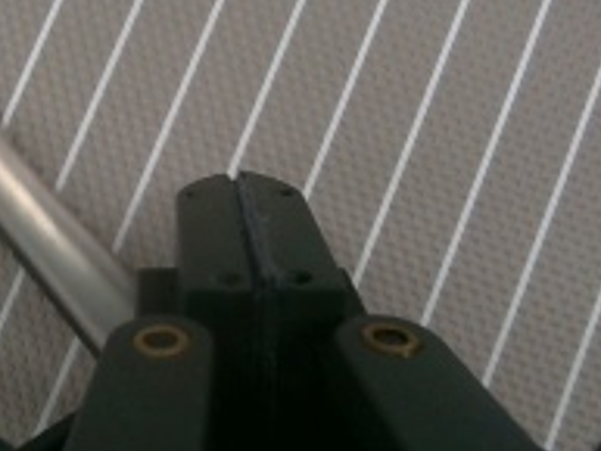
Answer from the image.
**Camera-to-surface at column 284, row 101 range? A rough figure will do. Tell me briefly.**
Somewhere near 12 cm.

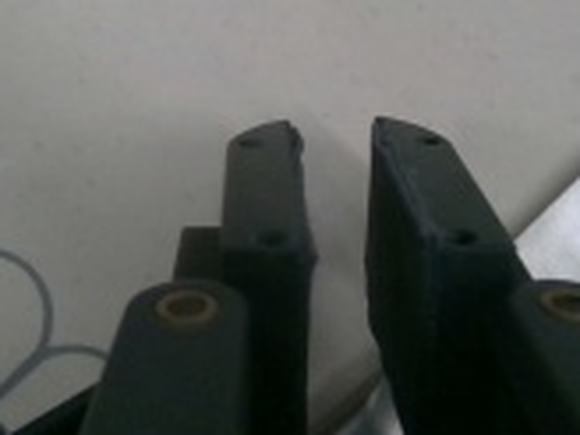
**Camera-to-surface at column 351, row 206 range? A rough figure will do. Tell me briefly.**
Somewhere near 12 cm.

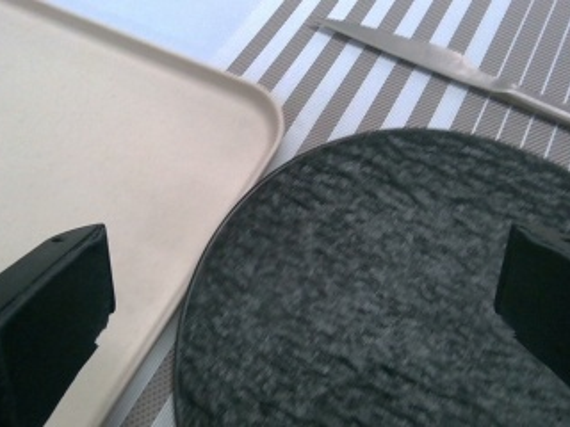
**Camera-to-tray at column 68, row 152 range? A rough figure will do. Tell me briefly.**
Somewhere near 22 cm.

